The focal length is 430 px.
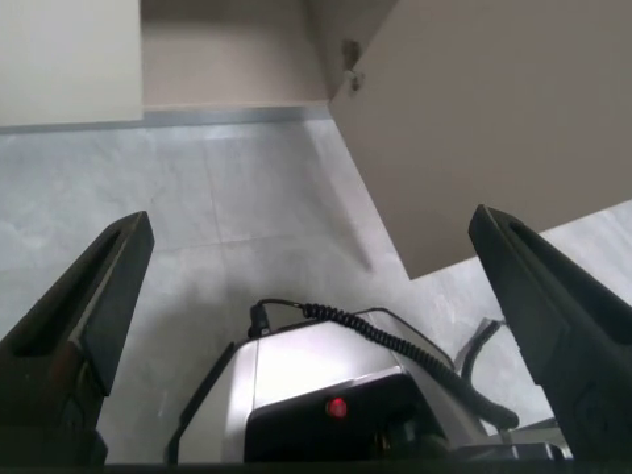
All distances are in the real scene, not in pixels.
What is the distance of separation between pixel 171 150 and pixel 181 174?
5.5 centimetres

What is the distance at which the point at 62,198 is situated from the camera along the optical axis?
78.0 centimetres

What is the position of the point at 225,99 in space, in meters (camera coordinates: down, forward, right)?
(-0.270, 0.834, -0.177)

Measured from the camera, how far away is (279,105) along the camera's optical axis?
0.875 metres

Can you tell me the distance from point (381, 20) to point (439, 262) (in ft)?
1.406

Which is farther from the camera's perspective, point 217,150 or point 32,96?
point 217,150

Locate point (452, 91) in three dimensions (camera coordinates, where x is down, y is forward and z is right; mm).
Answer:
(-213, 645, 199)

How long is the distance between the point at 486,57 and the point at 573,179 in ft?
0.655

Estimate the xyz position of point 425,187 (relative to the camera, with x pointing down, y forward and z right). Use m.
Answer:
(-0.081, 0.725, 0.180)

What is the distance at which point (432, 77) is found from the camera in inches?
26.47

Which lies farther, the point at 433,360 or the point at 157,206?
the point at 157,206

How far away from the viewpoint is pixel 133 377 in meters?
0.750

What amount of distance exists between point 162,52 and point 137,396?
25.37 inches

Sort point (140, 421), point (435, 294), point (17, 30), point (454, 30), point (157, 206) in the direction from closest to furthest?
point (17, 30)
point (454, 30)
point (140, 421)
point (157, 206)
point (435, 294)

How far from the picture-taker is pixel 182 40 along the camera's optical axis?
0.799 meters

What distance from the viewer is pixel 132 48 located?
1.966ft

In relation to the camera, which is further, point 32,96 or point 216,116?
point 216,116

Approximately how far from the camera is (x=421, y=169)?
72.4 cm

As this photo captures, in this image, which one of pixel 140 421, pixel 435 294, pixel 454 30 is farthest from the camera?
pixel 435 294

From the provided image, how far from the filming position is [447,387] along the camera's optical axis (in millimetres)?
623

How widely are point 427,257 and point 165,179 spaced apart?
533 mm

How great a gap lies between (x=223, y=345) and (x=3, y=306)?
39.5cm

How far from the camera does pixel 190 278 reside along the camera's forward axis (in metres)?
0.830
